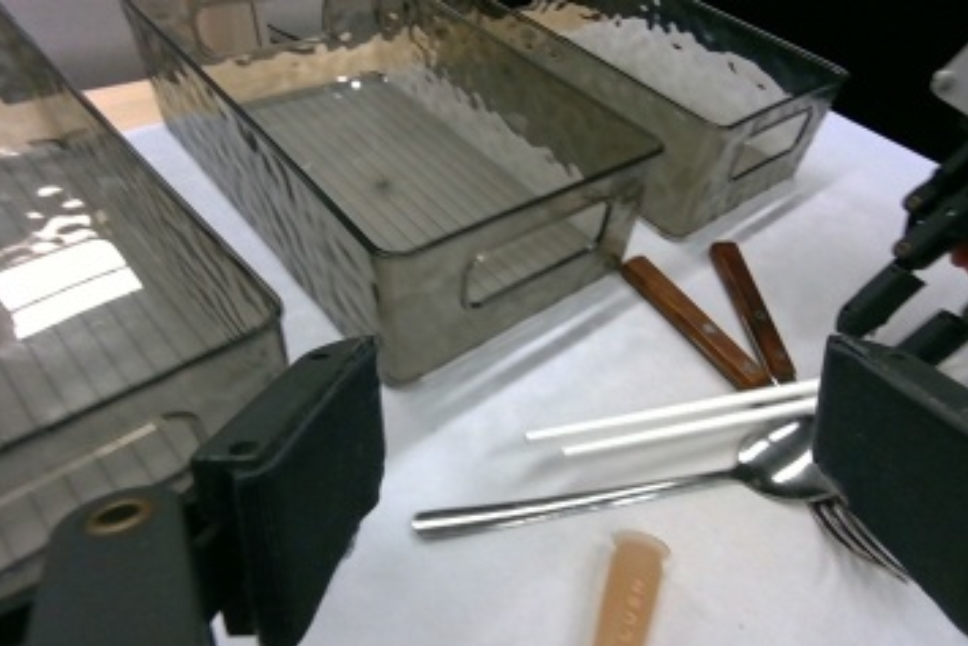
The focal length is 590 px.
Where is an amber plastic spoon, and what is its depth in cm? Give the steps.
Pixel: (625, 590)
Opposite edges: (603, 589), (656, 601)
Span in pixels = √((656 - 603)² + (601 - 589)²) = 54 px
True span ≈ 1.8 cm
Depth = focal length × true span / span in pixels = 590 × 1.8 / 54 = 19.7 cm
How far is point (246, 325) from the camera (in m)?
0.209
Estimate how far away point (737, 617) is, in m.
0.210
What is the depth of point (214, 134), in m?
0.283
